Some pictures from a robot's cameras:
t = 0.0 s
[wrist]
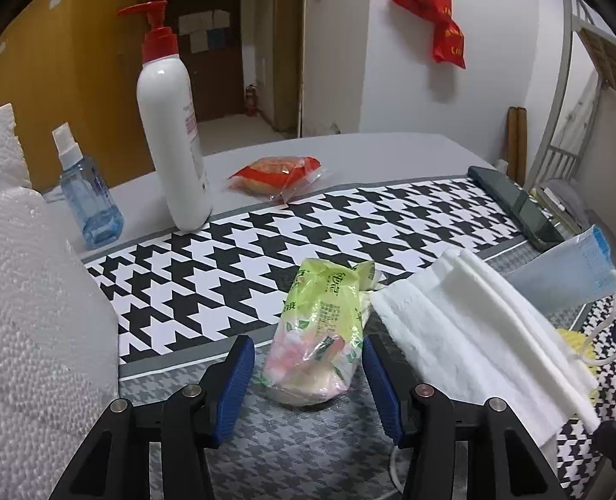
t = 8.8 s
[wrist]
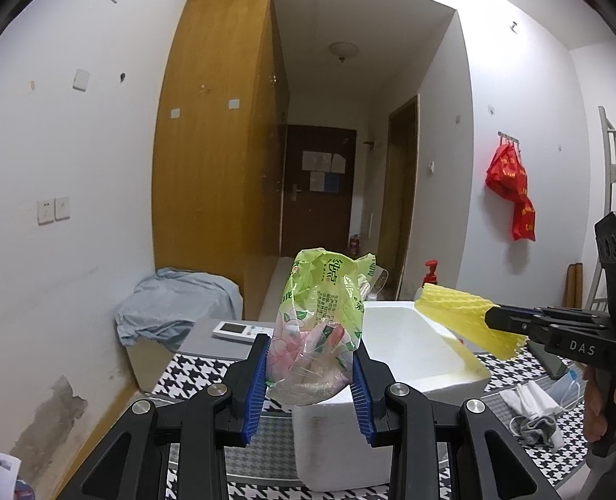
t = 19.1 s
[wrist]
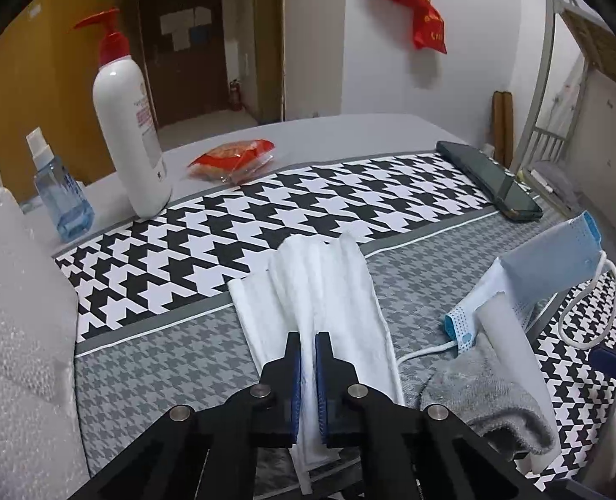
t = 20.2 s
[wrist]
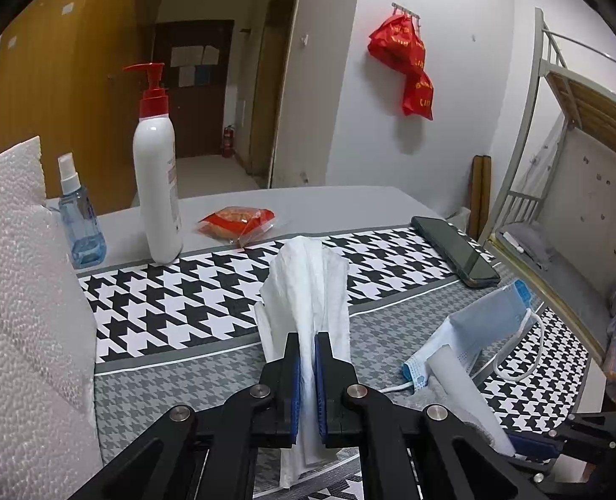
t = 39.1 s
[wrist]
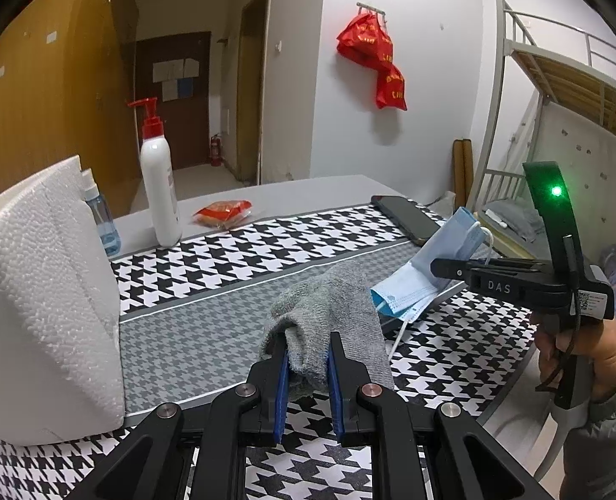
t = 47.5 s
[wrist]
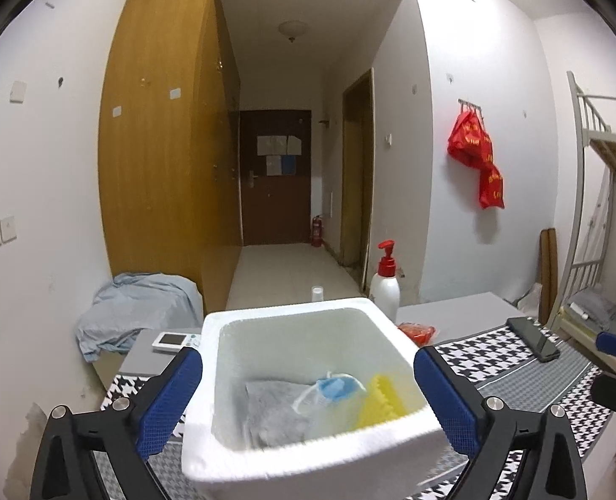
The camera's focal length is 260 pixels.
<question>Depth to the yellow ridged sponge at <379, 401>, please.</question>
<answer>Approximately 178 mm</answer>
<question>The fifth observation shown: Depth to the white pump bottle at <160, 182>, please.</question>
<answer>Approximately 273 mm</answer>
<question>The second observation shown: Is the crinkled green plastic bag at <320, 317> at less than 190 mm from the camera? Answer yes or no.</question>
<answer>Yes</answer>
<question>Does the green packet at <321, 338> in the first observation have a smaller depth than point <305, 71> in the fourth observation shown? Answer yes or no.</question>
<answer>Yes</answer>
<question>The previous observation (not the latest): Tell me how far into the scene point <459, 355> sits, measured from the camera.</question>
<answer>Approximately 199 mm</answer>
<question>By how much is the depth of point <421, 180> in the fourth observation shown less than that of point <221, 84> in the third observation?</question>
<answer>1261 mm</answer>
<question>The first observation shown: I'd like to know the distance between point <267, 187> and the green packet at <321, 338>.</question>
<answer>Approximately 161 mm</answer>
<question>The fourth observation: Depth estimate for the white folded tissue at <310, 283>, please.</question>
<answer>Approximately 131 mm</answer>
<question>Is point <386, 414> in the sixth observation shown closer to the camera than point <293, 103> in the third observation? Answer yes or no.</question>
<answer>Yes</answer>
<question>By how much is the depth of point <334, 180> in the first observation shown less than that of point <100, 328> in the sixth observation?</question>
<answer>556 mm</answer>
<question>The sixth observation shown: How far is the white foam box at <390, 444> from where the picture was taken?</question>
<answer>Approximately 104 mm</answer>
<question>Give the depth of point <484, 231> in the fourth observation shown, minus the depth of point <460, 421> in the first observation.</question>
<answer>1098 mm</answer>
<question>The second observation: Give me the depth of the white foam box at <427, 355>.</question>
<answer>Approximately 259 mm</answer>
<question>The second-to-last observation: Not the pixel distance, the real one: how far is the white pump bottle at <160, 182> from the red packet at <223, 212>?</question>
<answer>Approximately 109 mm</answer>
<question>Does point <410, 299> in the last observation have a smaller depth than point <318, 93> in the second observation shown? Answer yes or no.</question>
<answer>Yes</answer>
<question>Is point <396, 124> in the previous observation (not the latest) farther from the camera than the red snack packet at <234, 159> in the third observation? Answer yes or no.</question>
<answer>Yes</answer>
